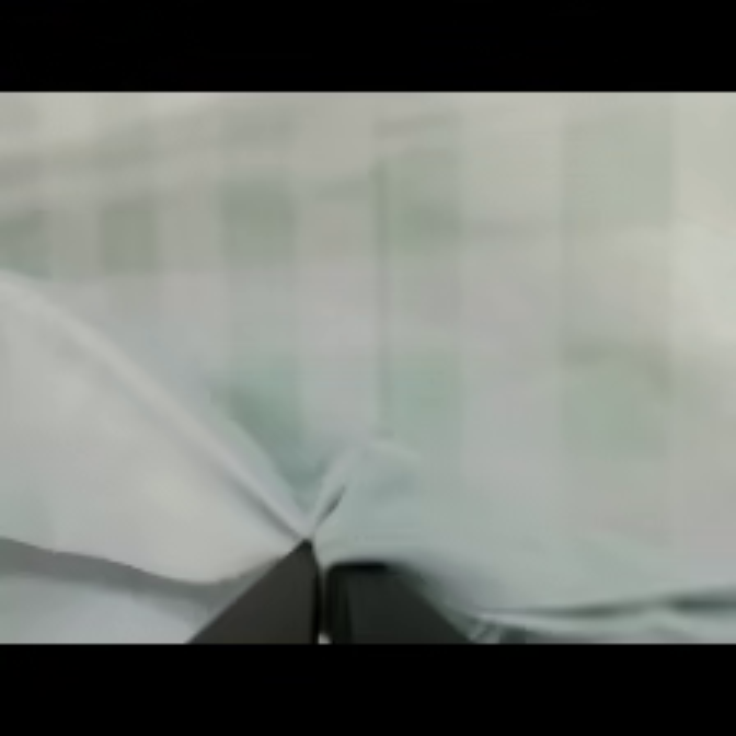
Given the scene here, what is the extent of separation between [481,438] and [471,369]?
2.9cm

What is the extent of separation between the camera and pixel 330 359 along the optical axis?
340 millimetres

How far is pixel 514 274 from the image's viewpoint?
0.974 ft

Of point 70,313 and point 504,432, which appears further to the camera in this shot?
point 70,313

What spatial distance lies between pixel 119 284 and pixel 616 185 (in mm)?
245

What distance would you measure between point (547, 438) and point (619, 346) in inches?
1.74

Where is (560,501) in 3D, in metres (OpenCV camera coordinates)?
(0.096, 0.036, 0.299)

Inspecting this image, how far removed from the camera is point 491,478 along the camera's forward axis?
0.311 metres

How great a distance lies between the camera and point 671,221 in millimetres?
268

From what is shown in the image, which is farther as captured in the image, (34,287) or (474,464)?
(34,287)

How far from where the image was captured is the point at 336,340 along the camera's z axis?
0.337m

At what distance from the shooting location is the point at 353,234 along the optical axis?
328 mm

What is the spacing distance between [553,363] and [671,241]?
0.059 m

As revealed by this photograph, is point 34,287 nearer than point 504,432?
No

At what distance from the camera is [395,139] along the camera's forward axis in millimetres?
316

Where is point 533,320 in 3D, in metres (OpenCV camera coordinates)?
(0.084, -0.035, 0.294)

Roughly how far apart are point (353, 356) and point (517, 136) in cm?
11.1

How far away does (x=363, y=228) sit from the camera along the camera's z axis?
0.326 meters

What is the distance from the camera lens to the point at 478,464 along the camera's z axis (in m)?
0.313

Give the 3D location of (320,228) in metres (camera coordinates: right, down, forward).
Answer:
(0.001, -0.081, 0.335)
